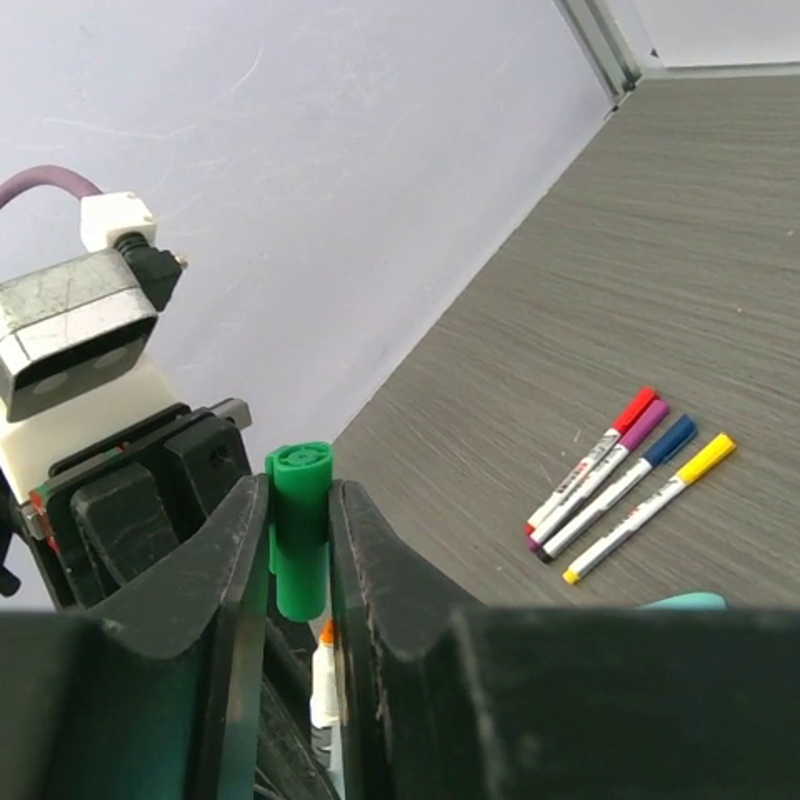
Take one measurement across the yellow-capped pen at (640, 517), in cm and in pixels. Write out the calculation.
Physical size ≈ 13.9 cm
Opposite edges: (567, 581), (730, 439)
Size in the image = √((730 - 567)² + (581 - 439)²) = 216 px
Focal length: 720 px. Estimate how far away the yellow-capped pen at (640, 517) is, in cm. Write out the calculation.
Depth = focal length × physical size / size in the image = 720 × 13.9 / 216 = 46.3 cm
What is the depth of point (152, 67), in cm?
62.2
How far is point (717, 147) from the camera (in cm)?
62.2
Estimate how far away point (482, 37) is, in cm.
72.5
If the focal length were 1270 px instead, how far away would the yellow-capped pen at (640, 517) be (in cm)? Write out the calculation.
Depth = focal length × physical size / size in the image = 1270 × 13.9 / 216 = 81.7 cm
